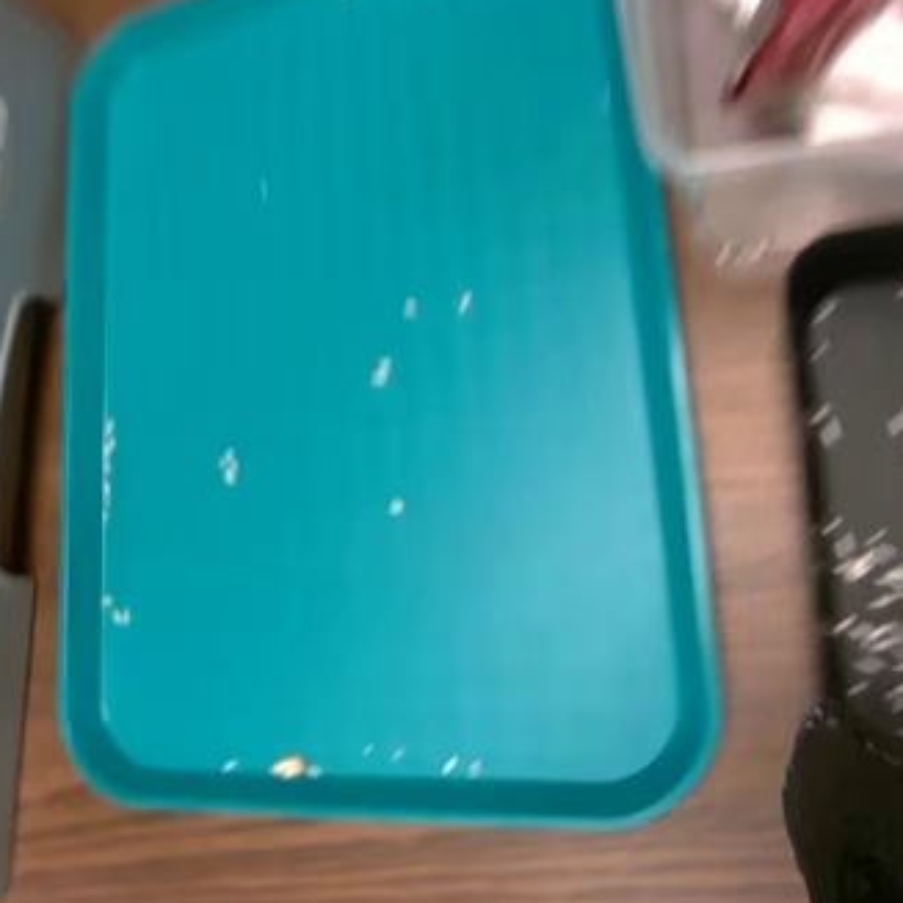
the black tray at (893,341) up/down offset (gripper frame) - 3.9 cm down
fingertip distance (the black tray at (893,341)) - 31.3 cm
